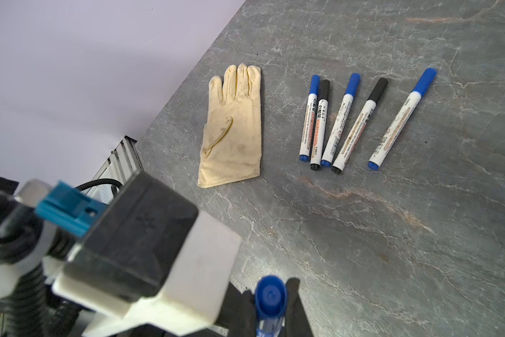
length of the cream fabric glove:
0.23 m.
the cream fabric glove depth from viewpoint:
0.44 m.
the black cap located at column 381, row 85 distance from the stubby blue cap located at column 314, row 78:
0.10 m.
